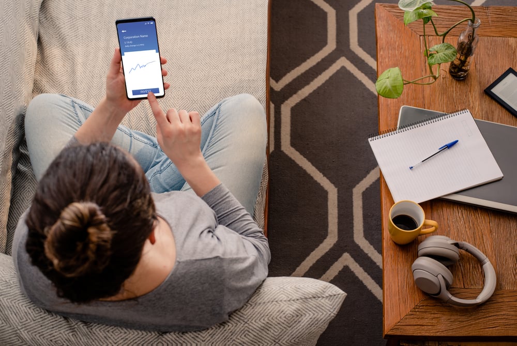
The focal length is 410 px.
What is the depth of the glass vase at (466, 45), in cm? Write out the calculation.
Edge pixels: (475, 18), (456, 79)
True size parallel to the image plane ~ 16.6 cm
Apparent size = sqrt((475 - 456)**2 + (79 - 18)**2) = 64 px
Depth = focal length * true size / apparent size = 410 * 16.6 / 64 = 106.3 cm
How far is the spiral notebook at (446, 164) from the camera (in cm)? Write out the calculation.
Edge pixels: (383, 174), (487, 143)
True size parallel to the image plane ~ 26.2 cm
Apparent size = sqrt((487 - 383)**2 + (174 - 143)**2) = 109 px
Depth = focal length * true size / apparent size = 410 * 26.2 / 109 = 98.6 cm
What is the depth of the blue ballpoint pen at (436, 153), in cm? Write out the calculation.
Edge pixels: (408, 168), (458, 140)
True size parallel to the image plane ~ 13.7 cm
Apparent size = sqrt((458 - 408)**2 + (168 - 140)**2) = 57 px
Depth = focal length * true size / apparent size = 410 * 13.7 / 57 = 98.5 cm
